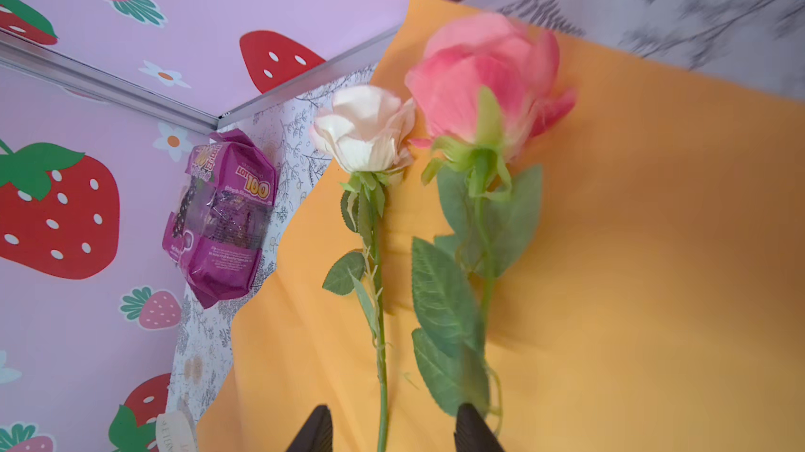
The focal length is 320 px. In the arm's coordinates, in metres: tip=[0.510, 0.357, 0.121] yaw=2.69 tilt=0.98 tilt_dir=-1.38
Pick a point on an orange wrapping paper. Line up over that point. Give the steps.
Orange wrapping paper: at (673, 322)
Going straight down, the gripper lands at: (517, 385)
Gap right in the picture ≈ 0.067 m
Gap up in the picture ≈ 0.028 m
Picture right, in the arm's axes = (cos(yaw), sin(yaw)) = (cos(2.69), sin(2.69)) = (-0.900, 0.436)
Picture up, in the arm's axes = (-sin(yaw), cos(yaw)) = (-0.436, -0.900)
Move = gap right * picture right + gap up * picture up = 0.067 * (-0.900, 0.436) + 0.028 * (-0.436, -0.900) = (-0.073, 0.004) m
New position = tip + move = (0.510, 0.357) + (-0.073, 0.004) = (0.437, 0.361) m
Distance to move = sqrt((-0.073)^2 + 0.004^2) = 0.073 m
Lined up to begin with (within 0.02 m)? 0.073 >= 0.02, so no
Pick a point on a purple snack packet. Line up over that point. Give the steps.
Purple snack packet: at (215, 233)
Going straight down, the gripper lands at: (517, 385)
Gap right in the picture ≈ -0.287 m
Gap up in the picture ≈ 0.121 m
Picture right, in the arm's axes = (cos(yaw), sin(yaw)) = (cos(2.69), sin(2.69)) = (-0.900, 0.436)
Picture up, in the arm's axes = (-sin(yaw), cos(yaw)) = (-0.436, -0.900)
Move = gap right * picture right + gap up * picture up = -0.287 * (-0.900, 0.436) + 0.121 * (-0.436, -0.900) = (0.206, -0.234) m
New position = tip + move = (0.510, 0.357) + (0.206, -0.234) = (0.716, 0.123) m
Distance to move = sqrt(0.206^2 + (-0.234)^2) = 0.312 m
Lined up to begin with (within 0.02 m)? 0.312 >= 0.02, so no
